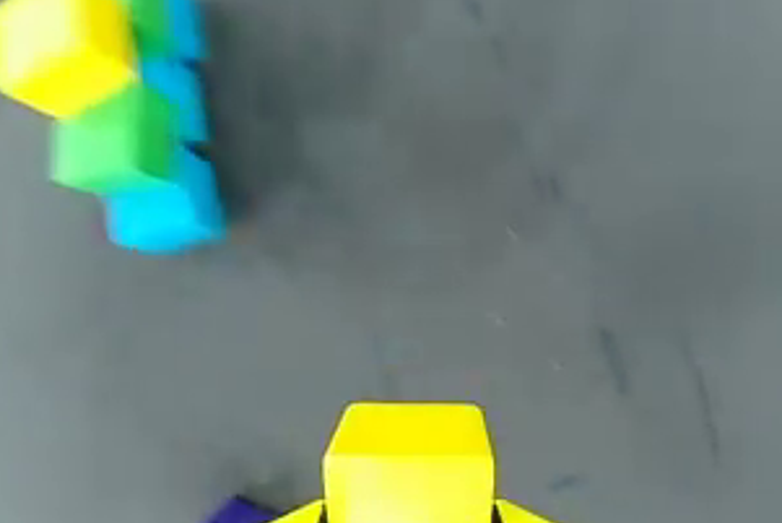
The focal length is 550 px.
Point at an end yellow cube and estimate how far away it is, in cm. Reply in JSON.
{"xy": [409, 469], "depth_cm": 9.4}
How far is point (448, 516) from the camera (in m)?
0.094
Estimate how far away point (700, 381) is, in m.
0.197
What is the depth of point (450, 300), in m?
0.199
